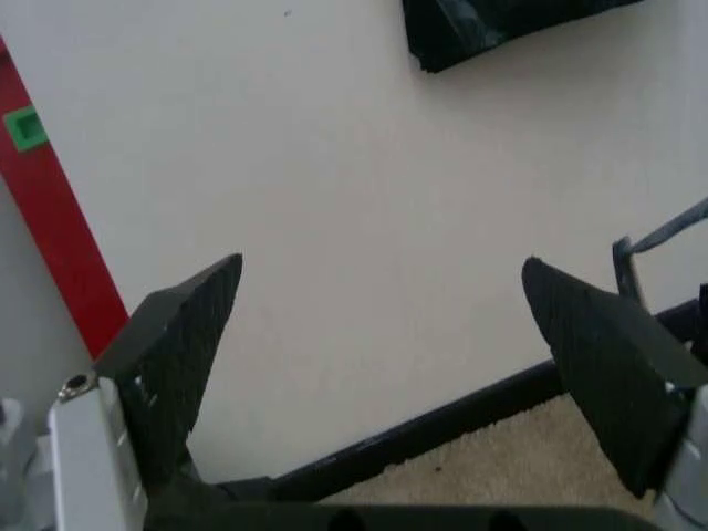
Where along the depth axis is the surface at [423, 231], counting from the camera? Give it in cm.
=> 46.8
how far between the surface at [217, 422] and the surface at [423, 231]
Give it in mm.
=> 352
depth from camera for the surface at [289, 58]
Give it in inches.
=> 15.4
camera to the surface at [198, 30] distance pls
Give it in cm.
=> 37.4
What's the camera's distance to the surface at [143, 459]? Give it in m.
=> 0.078
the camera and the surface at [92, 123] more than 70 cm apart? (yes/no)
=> no
